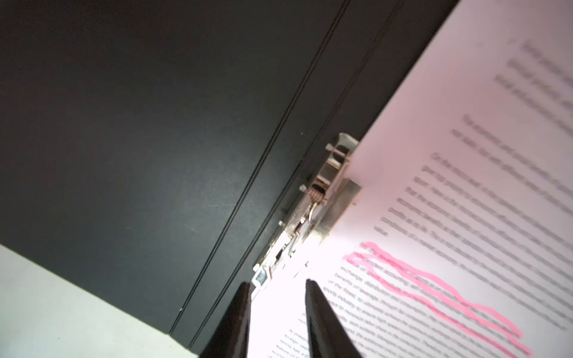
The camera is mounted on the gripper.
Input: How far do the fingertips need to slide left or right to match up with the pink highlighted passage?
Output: Right by 52 millimetres.
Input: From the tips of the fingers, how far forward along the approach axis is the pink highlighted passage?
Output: Around 30 millimetres.
